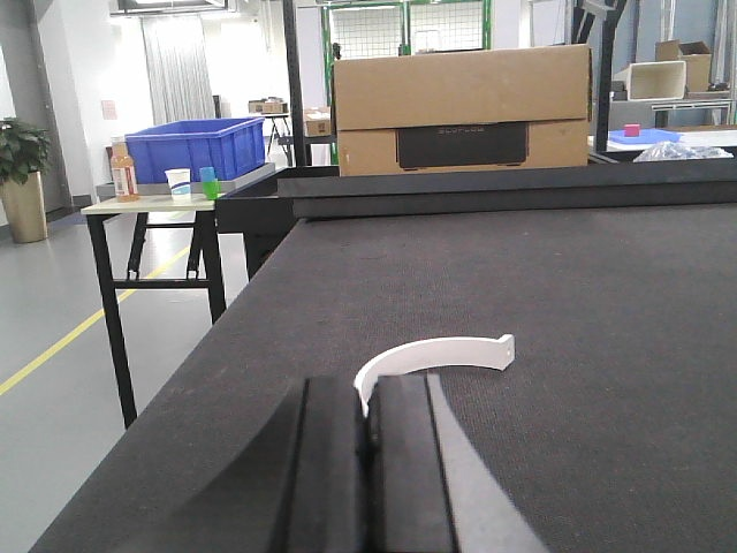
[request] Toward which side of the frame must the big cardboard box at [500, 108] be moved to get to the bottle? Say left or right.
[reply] Left.
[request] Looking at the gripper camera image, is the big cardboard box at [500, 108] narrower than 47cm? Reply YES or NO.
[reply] YES.
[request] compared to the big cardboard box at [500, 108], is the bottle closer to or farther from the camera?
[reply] Farther.
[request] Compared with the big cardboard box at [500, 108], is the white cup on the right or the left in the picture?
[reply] Left.
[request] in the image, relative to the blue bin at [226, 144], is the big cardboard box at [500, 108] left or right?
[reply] Right.
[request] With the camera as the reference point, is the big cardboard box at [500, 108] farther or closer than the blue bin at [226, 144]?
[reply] Closer.
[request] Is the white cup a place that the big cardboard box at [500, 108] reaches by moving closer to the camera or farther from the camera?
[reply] Farther.
